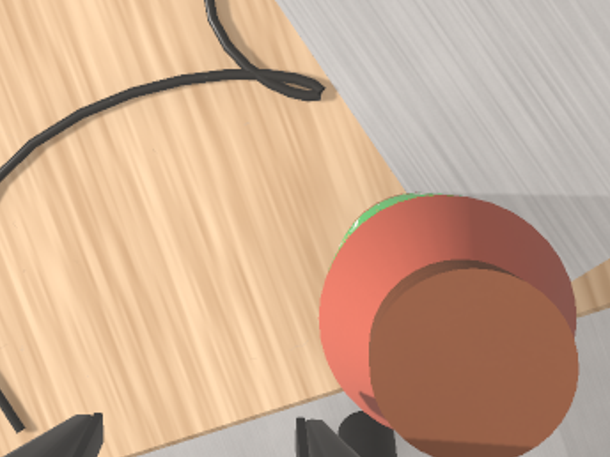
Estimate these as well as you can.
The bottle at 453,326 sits 10.0 cm from the camera.
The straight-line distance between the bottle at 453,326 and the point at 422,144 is 12.3 cm.
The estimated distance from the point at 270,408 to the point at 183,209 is 7.4 cm.
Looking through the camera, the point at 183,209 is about 22.3 cm away.
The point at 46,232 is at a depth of 22.8 cm.
